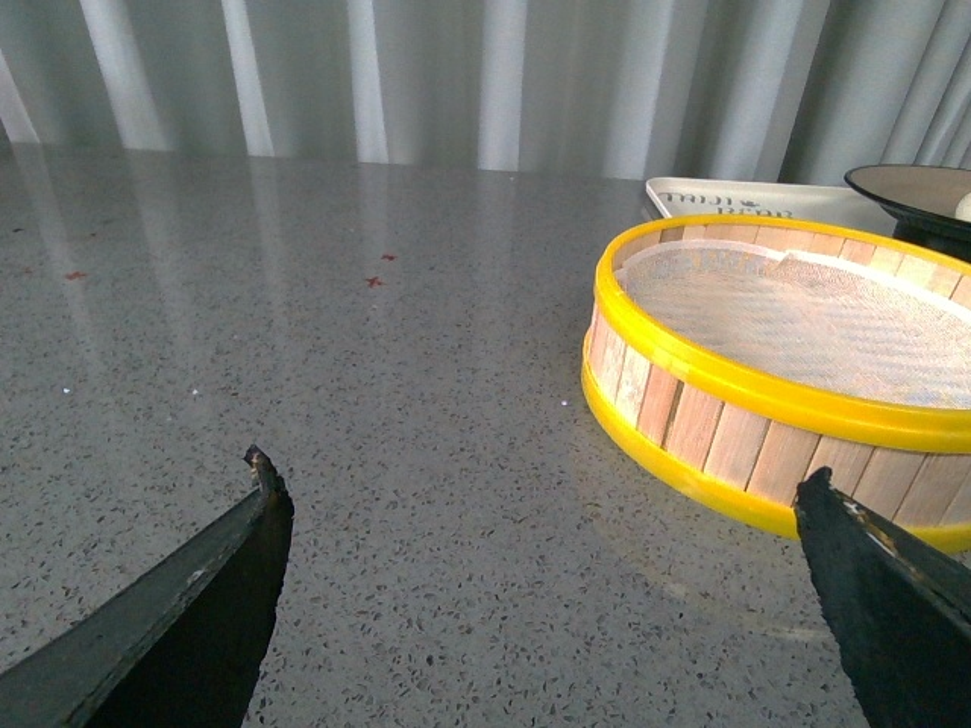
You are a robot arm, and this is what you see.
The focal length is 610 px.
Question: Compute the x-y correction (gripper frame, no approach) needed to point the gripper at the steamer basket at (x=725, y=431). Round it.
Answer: Right 9 centimeters; down 7 centimeters.

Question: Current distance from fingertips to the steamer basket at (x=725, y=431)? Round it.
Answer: Approximately 16 centimeters.

